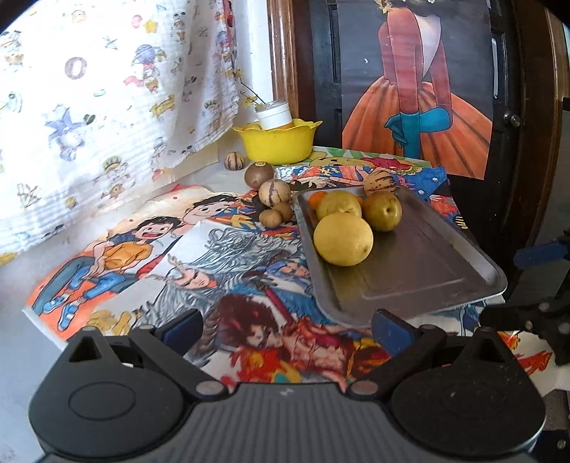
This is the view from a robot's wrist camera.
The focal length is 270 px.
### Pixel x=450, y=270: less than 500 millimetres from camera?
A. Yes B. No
A.

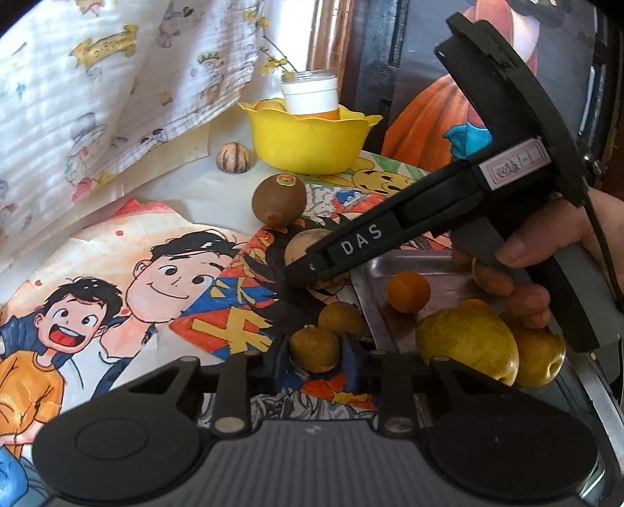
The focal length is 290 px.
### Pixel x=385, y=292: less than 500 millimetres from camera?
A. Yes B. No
A.

